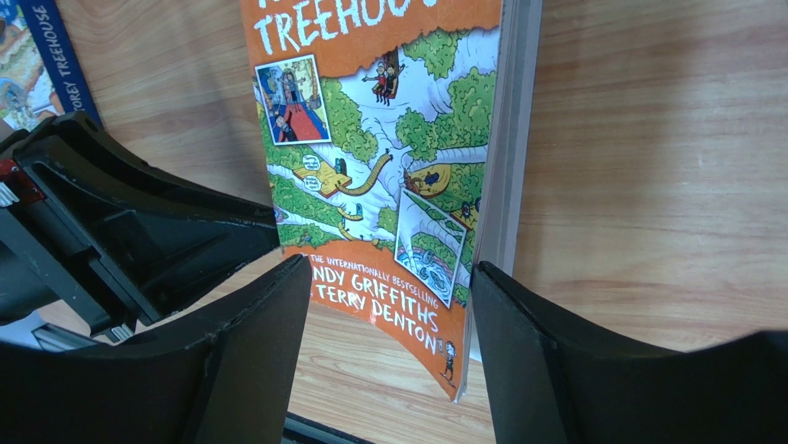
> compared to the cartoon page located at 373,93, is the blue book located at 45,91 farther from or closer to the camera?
Farther.
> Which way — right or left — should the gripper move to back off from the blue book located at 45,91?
Right.
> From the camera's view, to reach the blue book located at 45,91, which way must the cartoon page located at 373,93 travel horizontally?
Left.
